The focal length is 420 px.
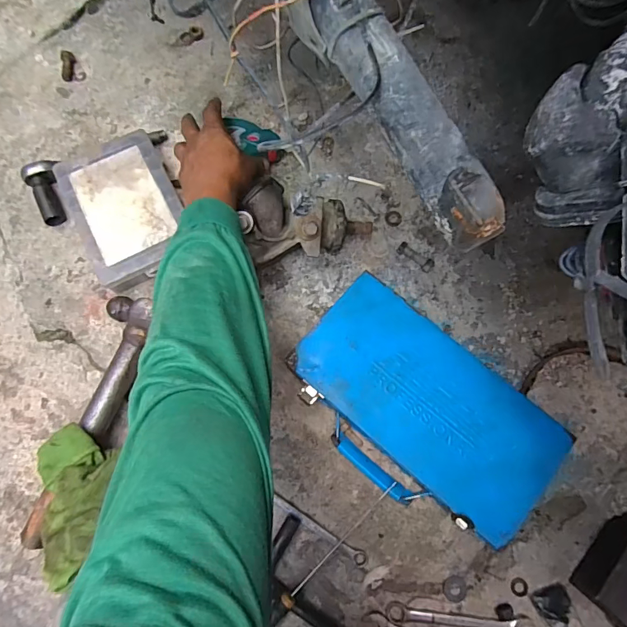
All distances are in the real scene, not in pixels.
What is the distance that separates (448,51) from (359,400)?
1.903ft

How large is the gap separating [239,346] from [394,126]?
179 millimetres

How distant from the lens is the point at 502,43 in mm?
680

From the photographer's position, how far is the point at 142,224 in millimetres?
550

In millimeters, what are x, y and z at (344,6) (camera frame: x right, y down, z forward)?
(20, -201, 278)

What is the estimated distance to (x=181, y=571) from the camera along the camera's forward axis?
0.183 m

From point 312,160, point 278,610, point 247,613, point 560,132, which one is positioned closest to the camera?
point 247,613

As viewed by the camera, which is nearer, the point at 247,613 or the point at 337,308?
the point at 247,613

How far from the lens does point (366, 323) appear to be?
50.5 cm

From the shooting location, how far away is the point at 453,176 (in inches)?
8.84

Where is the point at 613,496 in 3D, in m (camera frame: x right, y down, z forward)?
(0.215, 0.131, 0.304)

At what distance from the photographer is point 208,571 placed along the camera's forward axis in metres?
0.186

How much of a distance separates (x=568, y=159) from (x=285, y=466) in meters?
0.443

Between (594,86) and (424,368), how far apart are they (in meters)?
0.326

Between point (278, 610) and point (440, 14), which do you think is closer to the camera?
point (278, 610)

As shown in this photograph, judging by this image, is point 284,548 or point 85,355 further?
point 85,355

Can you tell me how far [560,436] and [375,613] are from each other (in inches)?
11.51

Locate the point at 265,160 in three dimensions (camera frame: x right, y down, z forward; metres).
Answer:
(-0.064, -0.202, 0.560)

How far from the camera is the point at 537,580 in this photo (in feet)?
1.637

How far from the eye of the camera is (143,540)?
198mm

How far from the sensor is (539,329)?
55.6 cm

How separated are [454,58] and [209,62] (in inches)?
15.52

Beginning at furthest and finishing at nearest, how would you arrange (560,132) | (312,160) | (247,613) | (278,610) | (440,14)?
(440,14) > (312,160) > (278,610) > (560,132) > (247,613)
